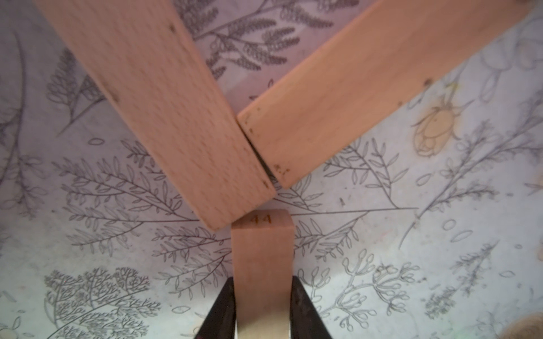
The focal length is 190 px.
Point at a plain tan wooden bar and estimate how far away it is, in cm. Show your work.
Location: (408, 40)
Edge pixels: (353, 21), (410, 99)
Apparent span = sqrt((410 - 353)**2 + (99 - 21)**2) = 97 px
Physical span ~ 2.9 cm
Depth = focal length * physical span / apparent span = 190 * 2.9 / 97 = 5.7 cm
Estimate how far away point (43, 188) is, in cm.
7.2
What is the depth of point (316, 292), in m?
0.097
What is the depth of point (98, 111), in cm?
6.6
